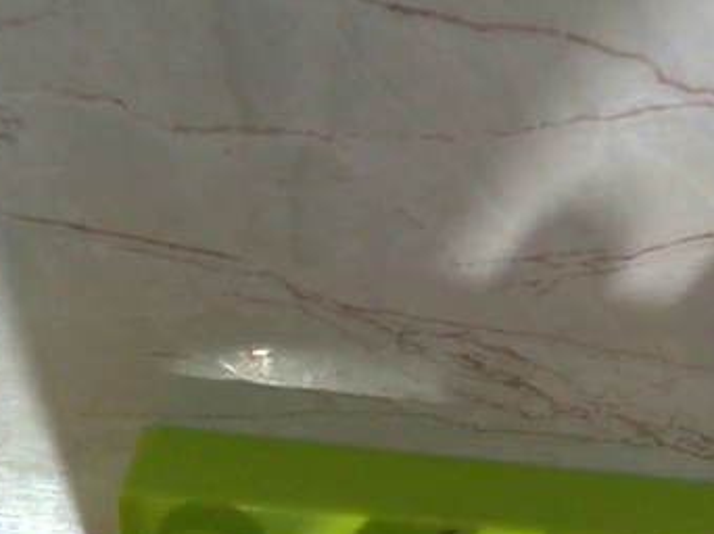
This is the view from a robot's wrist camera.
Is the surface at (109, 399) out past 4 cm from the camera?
Yes
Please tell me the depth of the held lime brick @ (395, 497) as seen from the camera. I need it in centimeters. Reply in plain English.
Close to 7.3 cm.
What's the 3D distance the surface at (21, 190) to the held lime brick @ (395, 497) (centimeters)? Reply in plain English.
It comes to 4.0 cm.
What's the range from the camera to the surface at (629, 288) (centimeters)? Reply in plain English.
I'd say 7.0 cm.
